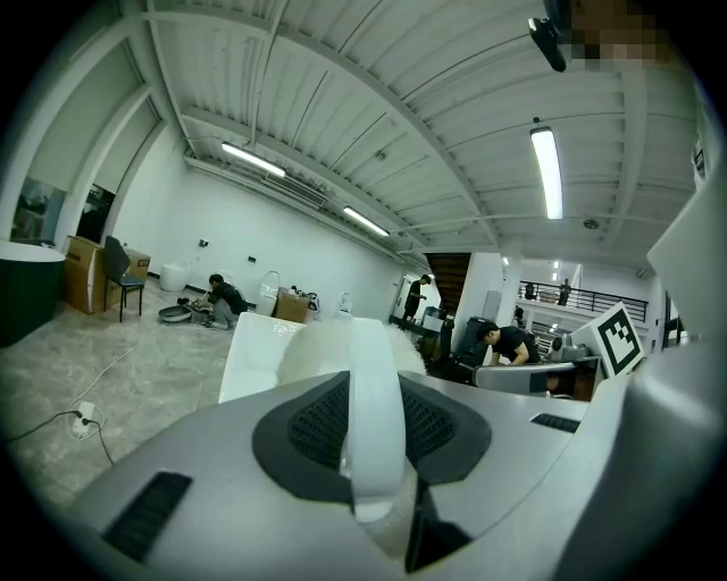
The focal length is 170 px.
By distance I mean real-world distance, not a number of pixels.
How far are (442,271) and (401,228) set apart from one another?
6.298 feet

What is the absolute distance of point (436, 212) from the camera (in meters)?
2.765

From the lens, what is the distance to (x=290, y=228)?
359.1cm

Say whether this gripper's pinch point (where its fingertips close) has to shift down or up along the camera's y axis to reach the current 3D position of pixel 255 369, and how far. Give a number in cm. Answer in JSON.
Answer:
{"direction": "down", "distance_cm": 62.7}

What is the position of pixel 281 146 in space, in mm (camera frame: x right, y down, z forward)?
(-1190, -2075, 1914)

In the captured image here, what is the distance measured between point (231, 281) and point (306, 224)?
2073 millimetres

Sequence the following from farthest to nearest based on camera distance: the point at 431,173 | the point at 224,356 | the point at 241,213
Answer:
the point at 241,213 → the point at 431,173 → the point at 224,356

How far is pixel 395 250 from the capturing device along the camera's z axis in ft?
15.888

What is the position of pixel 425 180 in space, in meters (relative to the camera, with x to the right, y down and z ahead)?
(0.879, -1.560, 2.132)

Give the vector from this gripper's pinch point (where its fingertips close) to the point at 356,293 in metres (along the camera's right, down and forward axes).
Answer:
(-0.218, 0.035, 4.660)

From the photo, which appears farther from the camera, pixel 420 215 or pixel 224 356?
pixel 420 215

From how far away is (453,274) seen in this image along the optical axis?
4185mm

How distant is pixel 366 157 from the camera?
2.007 metres

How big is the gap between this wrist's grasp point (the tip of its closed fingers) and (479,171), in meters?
2.482

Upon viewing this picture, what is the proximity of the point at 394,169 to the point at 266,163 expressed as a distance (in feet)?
6.251

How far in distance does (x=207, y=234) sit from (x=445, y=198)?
14.447 feet

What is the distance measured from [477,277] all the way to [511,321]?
1.360 meters

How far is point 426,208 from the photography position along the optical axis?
275.0cm

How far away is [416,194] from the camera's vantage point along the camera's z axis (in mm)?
2495

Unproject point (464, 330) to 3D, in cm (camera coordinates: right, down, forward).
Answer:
(208.0, 84.5, 322.5)

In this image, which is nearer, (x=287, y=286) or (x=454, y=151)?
(x=454, y=151)

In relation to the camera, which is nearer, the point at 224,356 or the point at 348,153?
the point at 224,356

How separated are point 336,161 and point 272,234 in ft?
6.932

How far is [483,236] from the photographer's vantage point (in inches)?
109.12

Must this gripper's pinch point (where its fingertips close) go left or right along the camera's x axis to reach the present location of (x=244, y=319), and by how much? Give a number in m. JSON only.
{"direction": "left", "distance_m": 1.000}

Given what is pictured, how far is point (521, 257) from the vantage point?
7.498 ft

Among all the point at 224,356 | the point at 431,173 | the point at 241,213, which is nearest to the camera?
the point at 224,356
